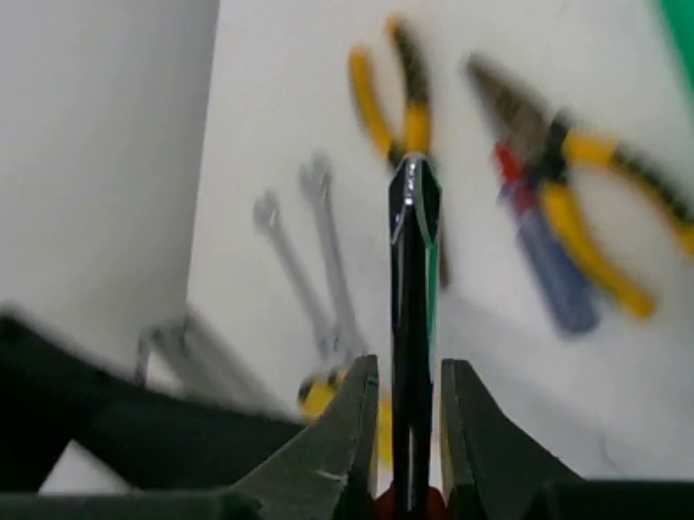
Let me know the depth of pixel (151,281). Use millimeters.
Approximately 815 mm.

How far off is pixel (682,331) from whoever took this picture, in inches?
11.0 in or so.

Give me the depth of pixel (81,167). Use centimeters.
Maybe 72.2 cm.

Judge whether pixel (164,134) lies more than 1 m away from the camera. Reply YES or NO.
NO

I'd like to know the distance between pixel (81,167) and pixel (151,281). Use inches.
About 6.1 in.

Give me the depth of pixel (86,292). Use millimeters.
I'd estimate 778 mm.

